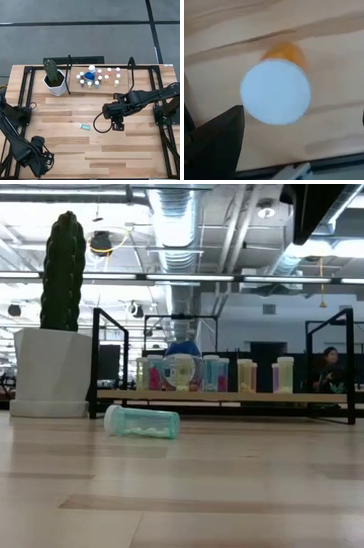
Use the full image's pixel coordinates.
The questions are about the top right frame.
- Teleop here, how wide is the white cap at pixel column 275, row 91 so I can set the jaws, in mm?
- About 46 millimetres.
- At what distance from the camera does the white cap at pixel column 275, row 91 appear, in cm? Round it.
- About 14 centimetres.
